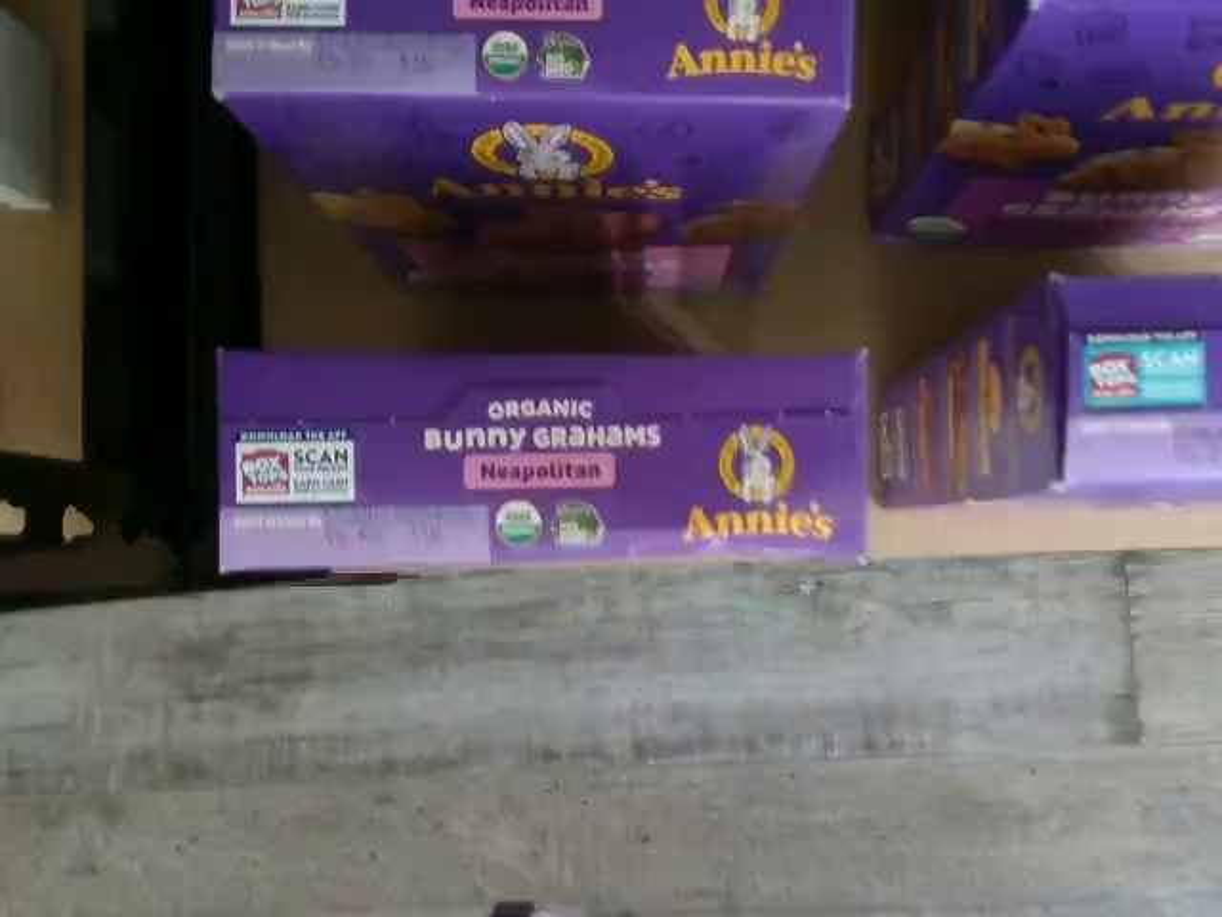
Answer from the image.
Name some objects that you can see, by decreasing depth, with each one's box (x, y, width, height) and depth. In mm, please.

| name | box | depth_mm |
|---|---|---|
| purple cracker box | [871, 0, 351, 246] | 319 |
| purple cracker box | [214, 0, 641, 292] | 272 |
| purple cracker box | [220, 353, 649, 218] | 240 |
| purple cracker box | [878, 277, 344, 229] | 239 |

